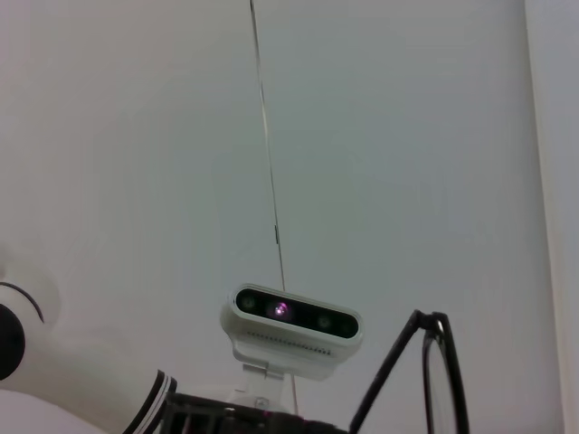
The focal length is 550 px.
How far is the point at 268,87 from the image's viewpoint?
0.758 m

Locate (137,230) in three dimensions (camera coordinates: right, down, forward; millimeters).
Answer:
(-217, 16, 753)

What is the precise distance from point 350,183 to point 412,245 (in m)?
0.126

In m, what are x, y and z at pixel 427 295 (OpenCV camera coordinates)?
(0.187, 0.109, 0.780)

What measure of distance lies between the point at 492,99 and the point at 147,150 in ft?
1.606

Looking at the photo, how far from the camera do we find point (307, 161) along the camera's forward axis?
765 mm

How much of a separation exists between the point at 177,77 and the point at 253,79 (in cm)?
10.3

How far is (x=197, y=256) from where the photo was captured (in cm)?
75.9

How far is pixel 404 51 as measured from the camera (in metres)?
0.772

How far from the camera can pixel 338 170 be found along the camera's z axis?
0.769m

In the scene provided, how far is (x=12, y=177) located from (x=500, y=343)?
2.334 feet

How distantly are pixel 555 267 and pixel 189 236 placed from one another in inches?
20.37

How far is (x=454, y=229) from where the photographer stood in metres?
0.785

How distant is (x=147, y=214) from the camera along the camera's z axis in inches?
29.66

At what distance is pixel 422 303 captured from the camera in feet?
2.556

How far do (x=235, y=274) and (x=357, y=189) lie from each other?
0.209 meters

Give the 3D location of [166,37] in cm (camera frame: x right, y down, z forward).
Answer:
(-17.5, -24.5, 74.6)

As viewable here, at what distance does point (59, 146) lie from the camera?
74.2 centimetres
